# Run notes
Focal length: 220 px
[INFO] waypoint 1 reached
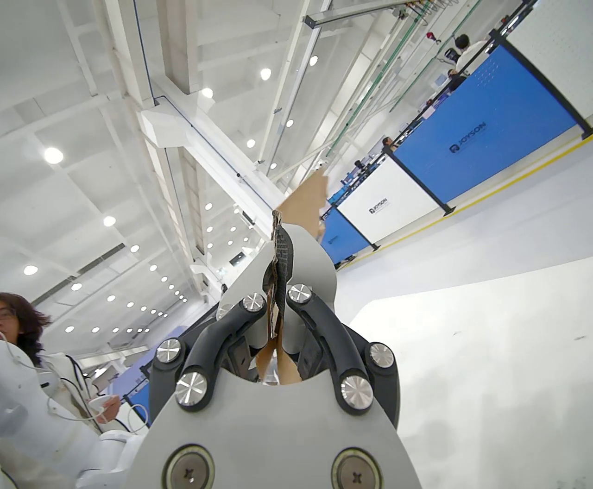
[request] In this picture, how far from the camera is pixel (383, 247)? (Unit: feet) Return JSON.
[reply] {"estimate_ft": 11.4}
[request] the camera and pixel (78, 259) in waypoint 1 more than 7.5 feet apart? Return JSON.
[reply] {"estimate": true}
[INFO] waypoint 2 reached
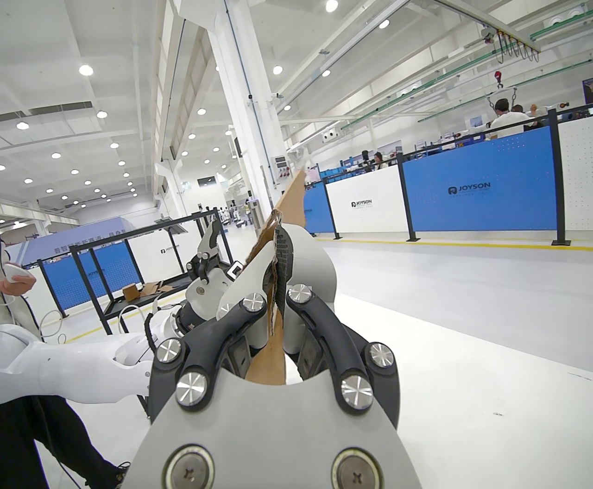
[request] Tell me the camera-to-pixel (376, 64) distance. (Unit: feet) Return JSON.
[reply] {"estimate_ft": 13.8}
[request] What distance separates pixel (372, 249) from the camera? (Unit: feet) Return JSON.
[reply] {"estimate_ft": 9.9}
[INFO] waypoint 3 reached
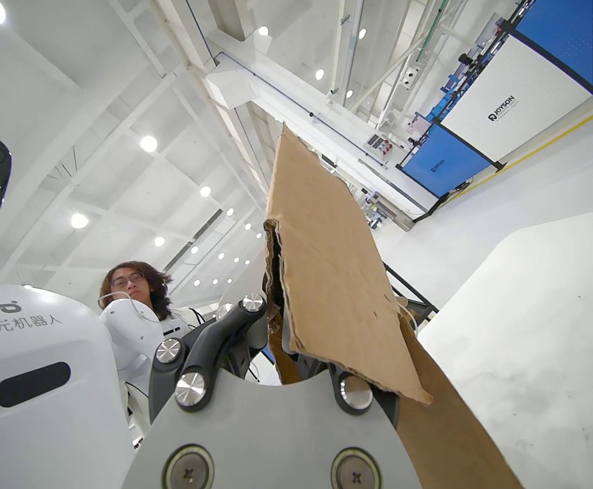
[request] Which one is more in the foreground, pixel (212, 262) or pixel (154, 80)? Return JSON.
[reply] {"estimate": "pixel (154, 80)"}
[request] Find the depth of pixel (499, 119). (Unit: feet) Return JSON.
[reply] {"estimate_ft": 7.5}
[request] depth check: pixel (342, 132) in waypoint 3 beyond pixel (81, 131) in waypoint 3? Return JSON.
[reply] {"estimate": true}
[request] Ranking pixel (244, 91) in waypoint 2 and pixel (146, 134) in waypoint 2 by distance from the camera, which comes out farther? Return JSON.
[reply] {"estimate": "pixel (146, 134) in waypoint 2"}
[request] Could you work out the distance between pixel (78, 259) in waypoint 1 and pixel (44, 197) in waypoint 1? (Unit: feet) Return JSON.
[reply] {"estimate_ft": 4.7}
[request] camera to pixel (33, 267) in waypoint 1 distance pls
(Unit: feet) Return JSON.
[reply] {"estimate_ft": 9.8}
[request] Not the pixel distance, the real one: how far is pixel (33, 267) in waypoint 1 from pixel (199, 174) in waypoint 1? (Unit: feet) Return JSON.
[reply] {"estimate_ft": 8.8}
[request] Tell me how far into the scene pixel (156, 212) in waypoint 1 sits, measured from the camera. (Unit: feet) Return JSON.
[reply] {"estimate_ft": 14.1}
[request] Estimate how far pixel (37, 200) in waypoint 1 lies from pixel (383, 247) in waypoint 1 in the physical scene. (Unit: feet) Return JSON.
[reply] {"estimate_ft": 15.0}
